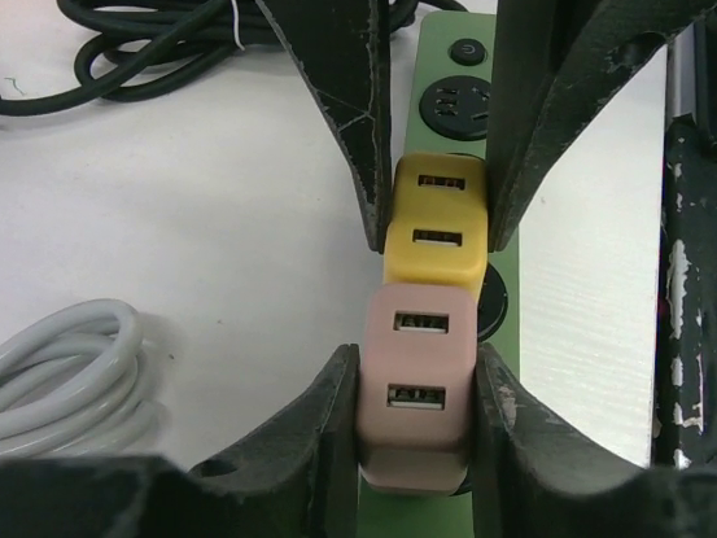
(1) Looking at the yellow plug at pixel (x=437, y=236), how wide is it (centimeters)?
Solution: 2.4cm
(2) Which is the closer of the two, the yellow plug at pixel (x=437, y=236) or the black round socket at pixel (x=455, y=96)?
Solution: the yellow plug
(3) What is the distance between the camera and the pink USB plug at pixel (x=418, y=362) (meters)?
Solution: 0.122m
